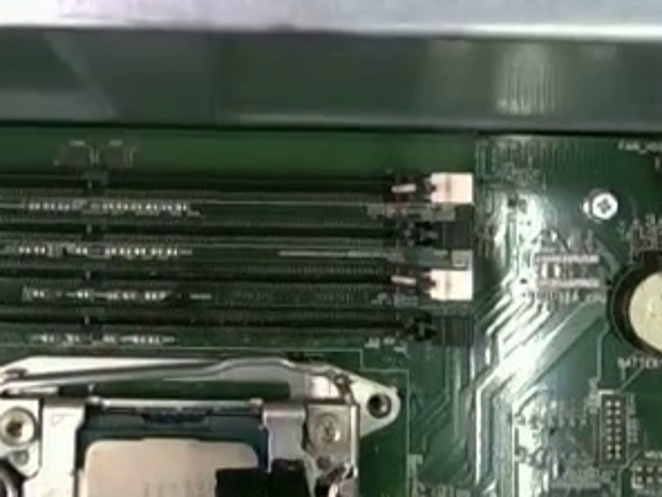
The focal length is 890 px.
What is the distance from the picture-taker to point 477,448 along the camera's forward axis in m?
0.215

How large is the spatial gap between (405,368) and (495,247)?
0.115 feet

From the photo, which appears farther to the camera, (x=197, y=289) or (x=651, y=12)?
(x=197, y=289)

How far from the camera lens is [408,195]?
0.674ft

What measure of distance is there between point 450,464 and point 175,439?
64 millimetres

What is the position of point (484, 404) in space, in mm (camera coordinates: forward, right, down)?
(215, 35, 35)

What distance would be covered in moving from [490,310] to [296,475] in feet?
0.259

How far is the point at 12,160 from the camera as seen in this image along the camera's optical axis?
0.196 metres

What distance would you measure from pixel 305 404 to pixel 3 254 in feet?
0.250

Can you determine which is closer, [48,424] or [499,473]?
[48,424]

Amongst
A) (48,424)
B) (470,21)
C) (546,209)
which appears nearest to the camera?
(470,21)

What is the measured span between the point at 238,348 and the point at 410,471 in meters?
0.049

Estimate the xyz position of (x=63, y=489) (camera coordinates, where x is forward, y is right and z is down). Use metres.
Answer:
(0.195, -0.059, 0.053)

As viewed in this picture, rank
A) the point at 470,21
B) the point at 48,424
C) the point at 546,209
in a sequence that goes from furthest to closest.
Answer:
1. the point at 546,209
2. the point at 48,424
3. the point at 470,21

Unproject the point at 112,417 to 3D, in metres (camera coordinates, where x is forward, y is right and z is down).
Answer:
(0.199, -0.049, 0.038)

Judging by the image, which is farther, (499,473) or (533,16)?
(499,473)

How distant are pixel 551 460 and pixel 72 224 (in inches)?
4.83

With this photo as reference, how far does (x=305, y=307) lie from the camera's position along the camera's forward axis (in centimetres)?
20.6

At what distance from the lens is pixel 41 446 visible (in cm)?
19.5

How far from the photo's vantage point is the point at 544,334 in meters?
0.217

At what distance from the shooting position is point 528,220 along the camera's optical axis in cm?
21.5

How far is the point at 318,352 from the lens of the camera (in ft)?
0.684

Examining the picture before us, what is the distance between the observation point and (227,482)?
0.491ft
